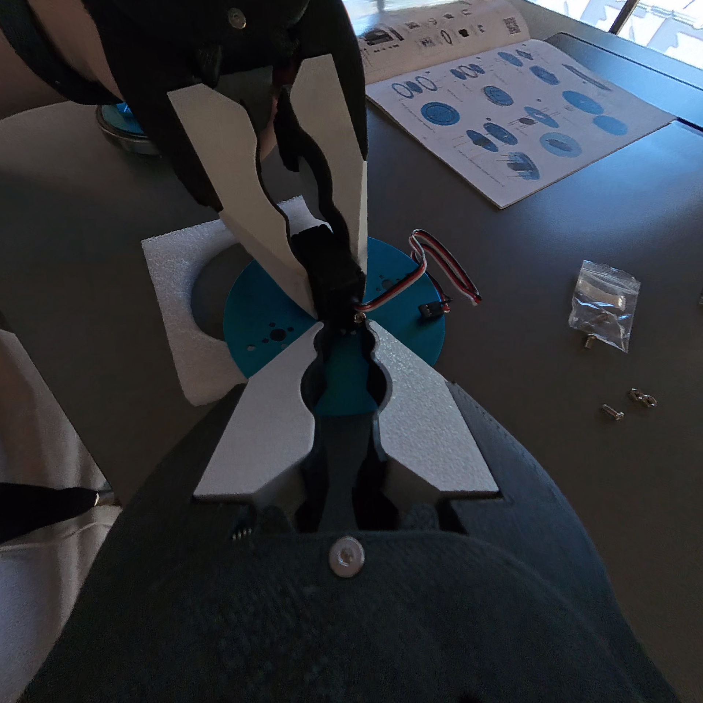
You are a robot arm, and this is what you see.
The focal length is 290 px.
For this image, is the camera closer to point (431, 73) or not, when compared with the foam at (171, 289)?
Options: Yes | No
No
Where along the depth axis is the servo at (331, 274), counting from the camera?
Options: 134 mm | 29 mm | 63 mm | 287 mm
134 mm
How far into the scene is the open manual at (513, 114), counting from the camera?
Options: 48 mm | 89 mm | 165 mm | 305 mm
305 mm
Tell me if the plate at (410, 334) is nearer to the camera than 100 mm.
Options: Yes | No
No
